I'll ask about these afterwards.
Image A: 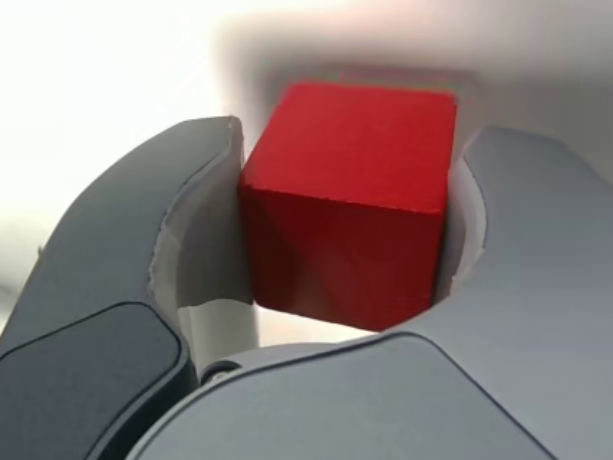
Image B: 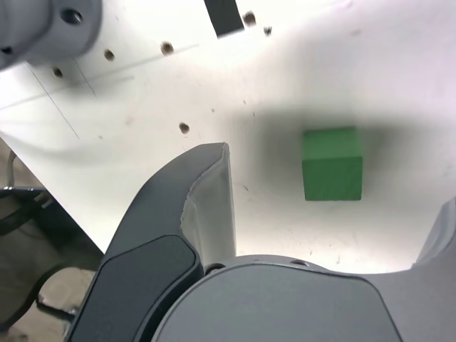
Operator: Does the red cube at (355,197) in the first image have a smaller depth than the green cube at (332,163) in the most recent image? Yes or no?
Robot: yes
